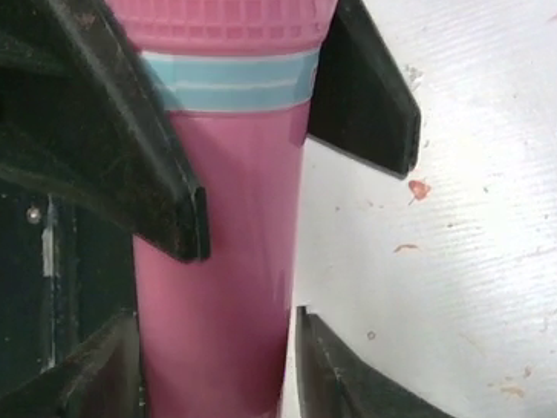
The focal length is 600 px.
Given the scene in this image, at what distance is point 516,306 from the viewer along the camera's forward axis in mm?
305

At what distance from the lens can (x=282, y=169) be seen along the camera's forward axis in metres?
0.104

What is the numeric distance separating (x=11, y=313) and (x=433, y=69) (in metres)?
0.317

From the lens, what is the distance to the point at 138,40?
89mm

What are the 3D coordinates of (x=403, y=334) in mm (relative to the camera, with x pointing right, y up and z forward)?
(65, -66, 316)

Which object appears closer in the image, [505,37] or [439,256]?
[439,256]

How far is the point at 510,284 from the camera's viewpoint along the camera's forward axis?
1.015ft

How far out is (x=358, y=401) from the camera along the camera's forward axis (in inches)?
3.49

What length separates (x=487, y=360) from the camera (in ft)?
0.982

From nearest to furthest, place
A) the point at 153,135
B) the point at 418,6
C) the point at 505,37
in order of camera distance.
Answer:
the point at 153,135, the point at 505,37, the point at 418,6

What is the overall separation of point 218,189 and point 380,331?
240mm

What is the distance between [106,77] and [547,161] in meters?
0.291

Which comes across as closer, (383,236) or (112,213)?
(112,213)

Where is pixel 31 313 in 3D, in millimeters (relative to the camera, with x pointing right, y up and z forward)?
(-167, -70, 393)

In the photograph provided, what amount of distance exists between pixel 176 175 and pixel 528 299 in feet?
0.863

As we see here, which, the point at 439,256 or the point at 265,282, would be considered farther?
the point at 439,256

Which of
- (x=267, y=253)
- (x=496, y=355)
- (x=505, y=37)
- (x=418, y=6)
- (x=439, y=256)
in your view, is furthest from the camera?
(x=418, y=6)

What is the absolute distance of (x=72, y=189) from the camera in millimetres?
111

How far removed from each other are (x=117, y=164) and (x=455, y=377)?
0.830ft

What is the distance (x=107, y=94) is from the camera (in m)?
0.088

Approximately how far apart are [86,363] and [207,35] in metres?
0.062

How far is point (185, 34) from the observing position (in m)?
0.087

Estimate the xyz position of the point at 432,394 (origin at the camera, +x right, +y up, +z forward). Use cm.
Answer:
(7.7, -9.3, 30.1)
